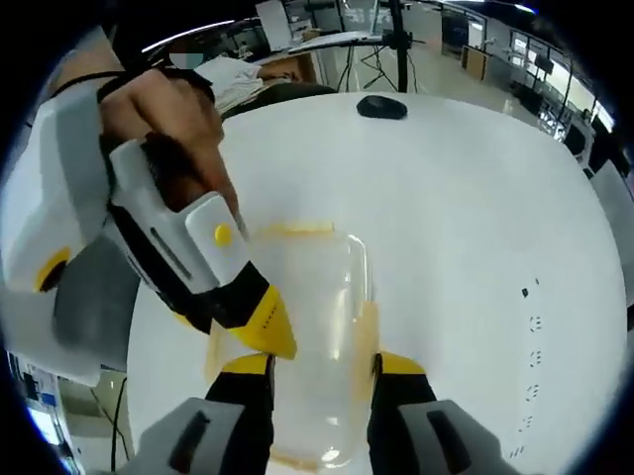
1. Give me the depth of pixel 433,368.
I'd say 15.2 centimeters.
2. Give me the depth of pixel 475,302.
I'd say 16.7 centimeters.
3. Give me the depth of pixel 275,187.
I'd say 29.3 centimeters.
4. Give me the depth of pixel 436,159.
I'd say 25.8 centimeters.
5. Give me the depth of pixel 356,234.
I'd say 23.2 centimeters.
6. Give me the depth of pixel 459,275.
I'd say 18.4 centimeters.
